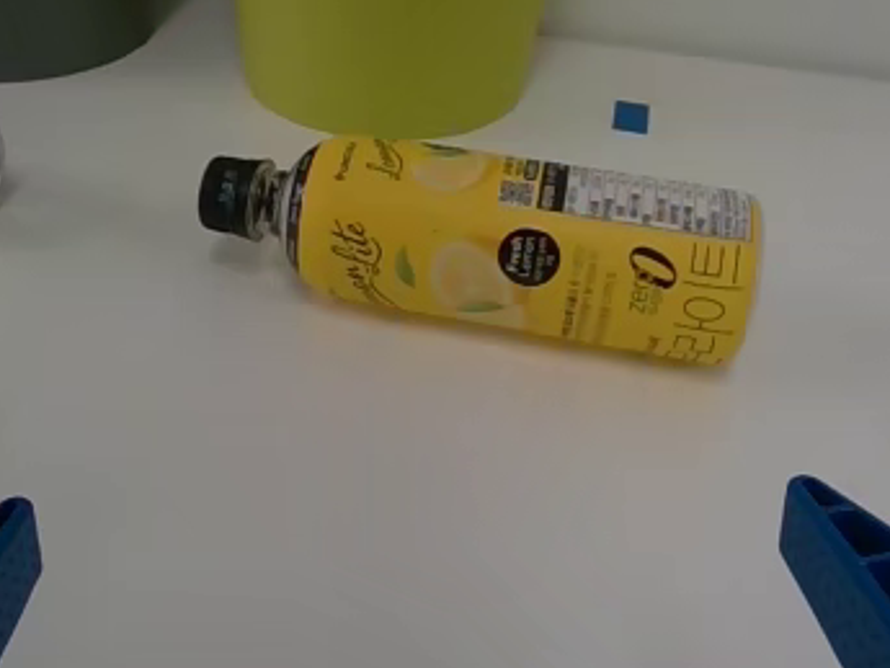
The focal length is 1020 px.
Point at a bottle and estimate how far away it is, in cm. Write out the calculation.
Location: (543, 248)
Opposite edges: (199, 197), (755, 283)
Size in pixels = sqrt((755 - 199)**2 + (283 - 197)**2) = 563 px
Actual size ~ 20.5 cm
Distance from the camera = focal length * actual size / size in pixels = 1020 * 20.5 / 563 = 37.1 cm
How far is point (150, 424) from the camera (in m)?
0.335
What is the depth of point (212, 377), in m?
0.357
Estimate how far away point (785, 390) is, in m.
0.371
